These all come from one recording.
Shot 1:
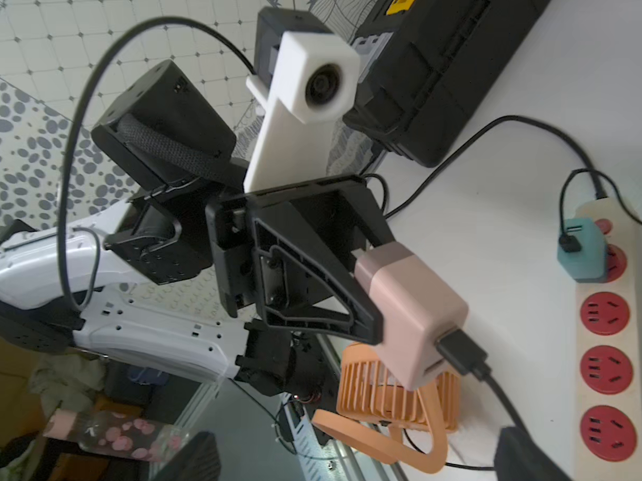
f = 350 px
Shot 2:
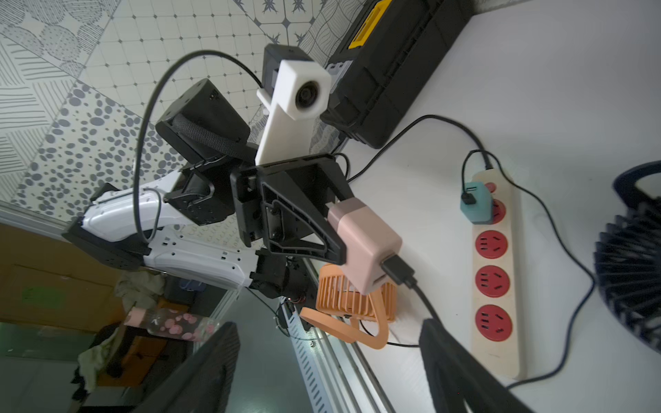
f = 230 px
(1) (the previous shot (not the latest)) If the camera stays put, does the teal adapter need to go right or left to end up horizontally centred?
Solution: Left.
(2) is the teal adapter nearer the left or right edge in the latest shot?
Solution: Right.
